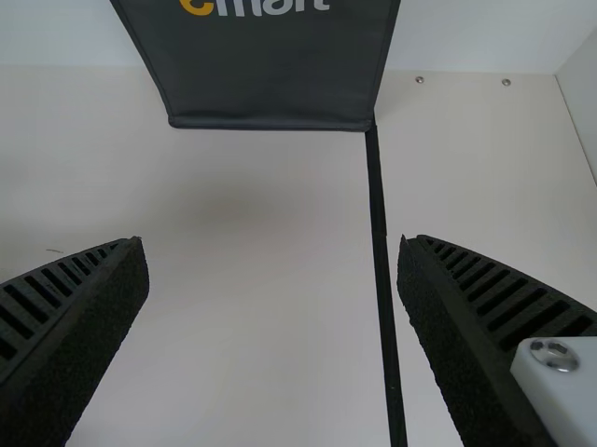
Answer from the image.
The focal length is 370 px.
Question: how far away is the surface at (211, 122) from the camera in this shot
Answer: 53.2 cm

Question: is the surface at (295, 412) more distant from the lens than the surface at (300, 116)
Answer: no

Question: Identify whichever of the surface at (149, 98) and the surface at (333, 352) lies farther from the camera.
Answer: the surface at (149, 98)

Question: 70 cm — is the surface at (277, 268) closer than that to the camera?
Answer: yes

